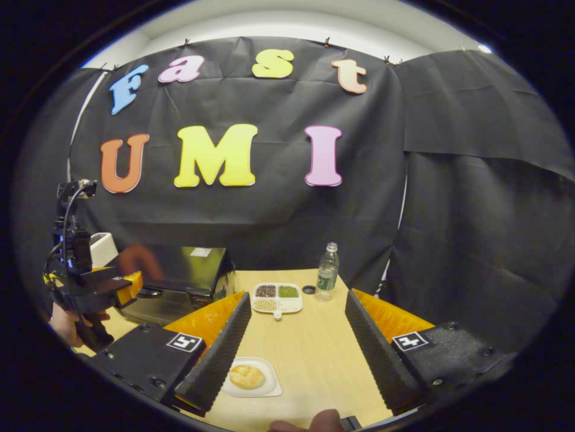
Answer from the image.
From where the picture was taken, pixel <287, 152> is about 75.3 cm away.
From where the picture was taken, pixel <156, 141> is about 62.8 cm away.
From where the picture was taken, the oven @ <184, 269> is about 38.4 cm away.
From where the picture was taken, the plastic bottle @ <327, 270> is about 51.2 cm away.
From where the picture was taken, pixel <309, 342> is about 38.5 cm away.
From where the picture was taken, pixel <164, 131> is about 63.1 cm away.
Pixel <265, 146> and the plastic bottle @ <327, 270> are 58.1 cm apart.
